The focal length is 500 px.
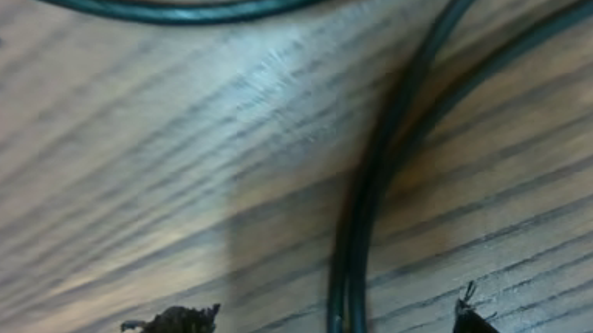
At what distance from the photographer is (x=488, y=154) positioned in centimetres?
10.7

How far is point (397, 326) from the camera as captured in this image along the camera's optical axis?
119 millimetres

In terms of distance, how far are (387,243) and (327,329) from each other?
2.6 centimetres

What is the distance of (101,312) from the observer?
129 mm

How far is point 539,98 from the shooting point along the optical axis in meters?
0.103

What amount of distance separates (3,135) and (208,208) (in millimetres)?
51

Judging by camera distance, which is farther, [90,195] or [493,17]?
[90,195]

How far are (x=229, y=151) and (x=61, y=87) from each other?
4.1cm

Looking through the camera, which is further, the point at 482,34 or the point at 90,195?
the point at 90,195

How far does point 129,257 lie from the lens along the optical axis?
0.124 metres

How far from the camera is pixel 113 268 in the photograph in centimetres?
12.5

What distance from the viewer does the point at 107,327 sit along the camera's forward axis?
0.425ft

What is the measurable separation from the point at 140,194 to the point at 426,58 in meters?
0.072

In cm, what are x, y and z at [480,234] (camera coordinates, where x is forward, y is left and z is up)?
(11.1, -4.2, -1.5)

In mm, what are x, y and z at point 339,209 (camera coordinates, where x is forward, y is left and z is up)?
(114, -10, -10)

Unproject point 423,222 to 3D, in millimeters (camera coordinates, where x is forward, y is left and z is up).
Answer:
(113, -29, -13)

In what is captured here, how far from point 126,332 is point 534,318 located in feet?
0.325

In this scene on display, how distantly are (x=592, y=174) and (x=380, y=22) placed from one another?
0.057 meters

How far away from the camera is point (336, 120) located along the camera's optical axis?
11.0 cm

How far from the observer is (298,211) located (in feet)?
0.380
